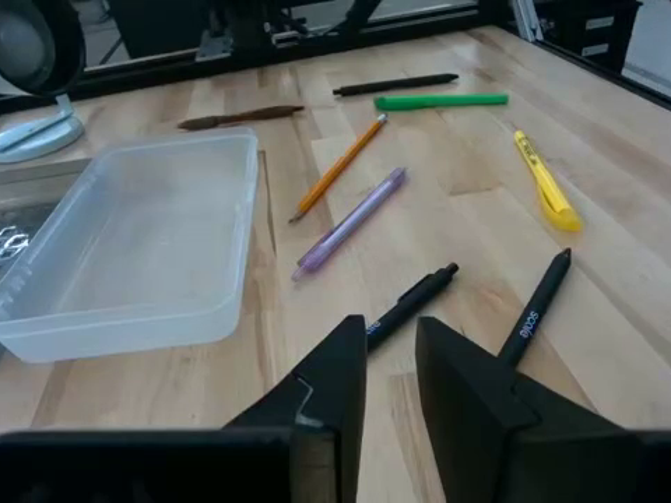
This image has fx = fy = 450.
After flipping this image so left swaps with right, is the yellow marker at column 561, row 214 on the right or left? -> Left
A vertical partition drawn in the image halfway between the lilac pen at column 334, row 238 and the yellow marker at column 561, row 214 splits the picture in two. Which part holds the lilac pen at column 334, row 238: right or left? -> Left
